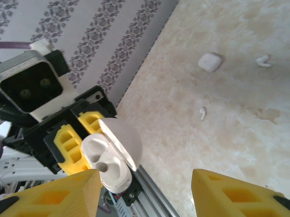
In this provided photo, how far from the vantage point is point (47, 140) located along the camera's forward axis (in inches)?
6.28

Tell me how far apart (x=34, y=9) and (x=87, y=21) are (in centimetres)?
16.4

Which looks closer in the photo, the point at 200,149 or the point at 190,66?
the point at 200,149

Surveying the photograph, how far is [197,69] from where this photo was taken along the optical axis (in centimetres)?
51.2

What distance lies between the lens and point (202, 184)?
78 millimetres

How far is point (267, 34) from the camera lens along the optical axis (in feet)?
1.306

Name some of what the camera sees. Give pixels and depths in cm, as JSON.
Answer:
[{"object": "tabletop", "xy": [226, 144], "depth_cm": 37.5}]

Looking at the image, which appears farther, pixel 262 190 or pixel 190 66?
pixel 190 66

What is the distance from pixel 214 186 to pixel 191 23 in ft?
2.113

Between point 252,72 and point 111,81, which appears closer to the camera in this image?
point 252,72

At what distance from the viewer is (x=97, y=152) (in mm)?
134

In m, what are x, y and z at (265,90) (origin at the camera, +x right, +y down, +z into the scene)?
(0.245, -0.041, 0.358)

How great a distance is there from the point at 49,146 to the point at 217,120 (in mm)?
358

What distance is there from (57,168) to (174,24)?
65.8 cm

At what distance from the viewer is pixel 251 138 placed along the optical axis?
0.345 meters

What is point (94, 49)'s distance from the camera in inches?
27.29

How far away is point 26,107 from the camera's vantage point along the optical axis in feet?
0.518

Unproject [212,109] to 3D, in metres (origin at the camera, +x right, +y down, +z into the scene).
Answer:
(0.164, -0.002, 0.428)
